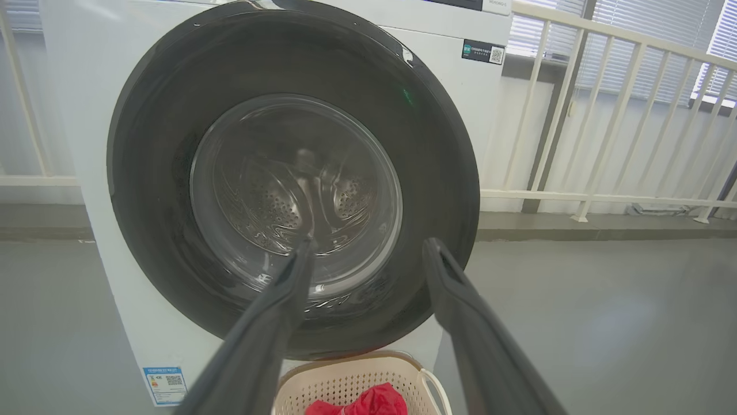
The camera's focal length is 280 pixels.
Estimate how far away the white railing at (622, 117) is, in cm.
141.6
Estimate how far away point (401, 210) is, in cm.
40.6
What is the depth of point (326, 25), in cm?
27.2
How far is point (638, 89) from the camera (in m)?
1.370
